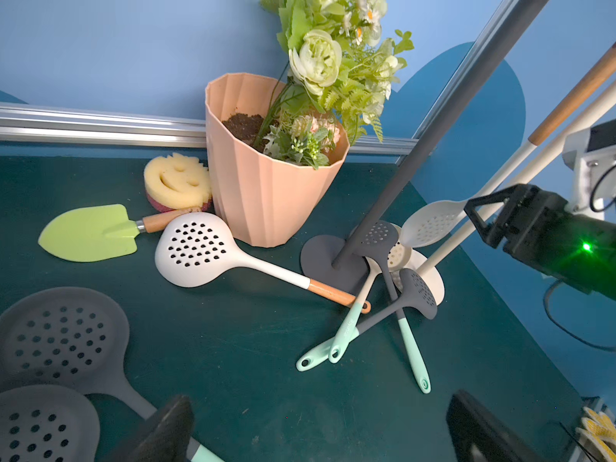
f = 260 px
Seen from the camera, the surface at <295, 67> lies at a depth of 28.1 centimeters.
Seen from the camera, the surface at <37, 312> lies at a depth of 24.9 centimeters.
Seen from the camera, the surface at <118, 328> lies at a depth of 28.3 centimeters.
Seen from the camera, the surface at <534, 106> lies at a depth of 54.7 centimeters.
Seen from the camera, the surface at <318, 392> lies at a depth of 33.2 centimeters.
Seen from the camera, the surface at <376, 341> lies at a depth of 40.9 centimeters.
